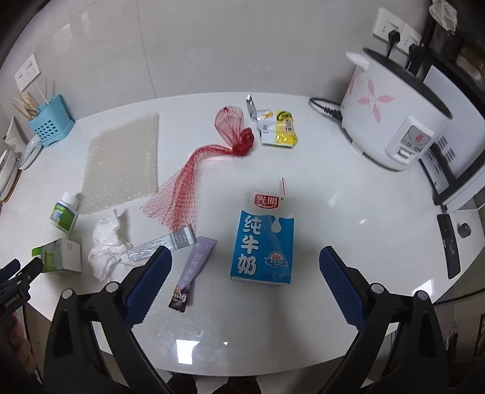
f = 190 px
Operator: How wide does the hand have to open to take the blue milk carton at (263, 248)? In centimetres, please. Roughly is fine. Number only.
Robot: 6
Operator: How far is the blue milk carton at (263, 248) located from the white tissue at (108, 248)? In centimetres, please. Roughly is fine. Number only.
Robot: 22
